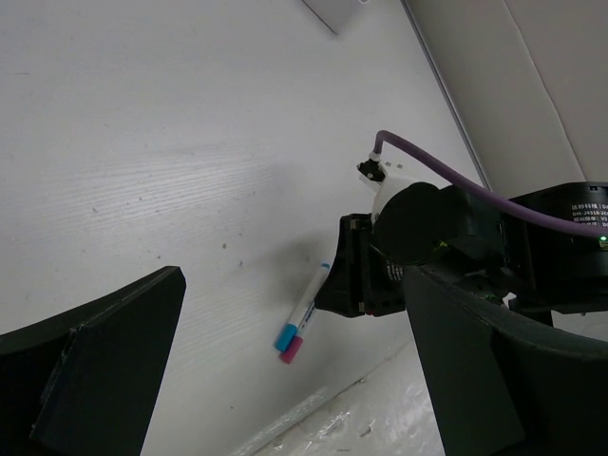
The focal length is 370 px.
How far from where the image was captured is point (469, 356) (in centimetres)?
9.0

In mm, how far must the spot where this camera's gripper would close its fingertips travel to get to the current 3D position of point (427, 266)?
125

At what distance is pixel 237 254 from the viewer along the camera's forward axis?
0.412 m

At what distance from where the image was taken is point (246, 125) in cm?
46.8

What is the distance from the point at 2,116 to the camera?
1.075 ft

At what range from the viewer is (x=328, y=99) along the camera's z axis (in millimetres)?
565

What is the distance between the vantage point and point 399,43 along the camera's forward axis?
2.375 feet

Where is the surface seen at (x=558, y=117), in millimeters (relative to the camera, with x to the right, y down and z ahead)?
(463, -214, 677)

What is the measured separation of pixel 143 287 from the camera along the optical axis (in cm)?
11.9

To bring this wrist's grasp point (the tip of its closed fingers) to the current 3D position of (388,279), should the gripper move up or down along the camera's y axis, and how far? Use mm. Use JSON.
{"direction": "down", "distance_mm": 26}

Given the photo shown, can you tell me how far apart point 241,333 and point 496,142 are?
0.669 meters

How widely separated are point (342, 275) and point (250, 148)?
0.202 metres

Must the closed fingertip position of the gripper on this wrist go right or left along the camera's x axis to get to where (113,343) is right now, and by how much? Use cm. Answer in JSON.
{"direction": "left", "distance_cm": 4.6}

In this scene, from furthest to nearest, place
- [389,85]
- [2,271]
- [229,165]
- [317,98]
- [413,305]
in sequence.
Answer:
1. [389,85]
2. [317,98]
3. [229,165]
4. [2,271]
5. [413,305]

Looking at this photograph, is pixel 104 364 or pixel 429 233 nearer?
pixel 104 364

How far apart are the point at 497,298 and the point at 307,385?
0.225 meters

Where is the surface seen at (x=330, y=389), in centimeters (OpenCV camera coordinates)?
(2.7, 17.9, 42.5)

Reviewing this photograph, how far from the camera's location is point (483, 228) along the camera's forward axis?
231mm

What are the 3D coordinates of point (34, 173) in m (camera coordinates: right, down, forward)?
(-0.243, -0.054, 0.328)

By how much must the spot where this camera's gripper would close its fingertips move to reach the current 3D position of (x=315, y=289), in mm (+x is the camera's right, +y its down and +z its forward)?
(17, 51, 299)

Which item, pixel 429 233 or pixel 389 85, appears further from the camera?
pixel 389 85

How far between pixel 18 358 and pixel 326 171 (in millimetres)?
471

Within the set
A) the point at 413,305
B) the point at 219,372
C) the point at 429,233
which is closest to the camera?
the point at 413,305

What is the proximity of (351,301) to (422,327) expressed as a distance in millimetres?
234

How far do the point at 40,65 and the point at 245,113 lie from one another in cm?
21.5

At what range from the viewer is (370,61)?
654 millimetres

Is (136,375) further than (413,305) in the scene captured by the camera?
No
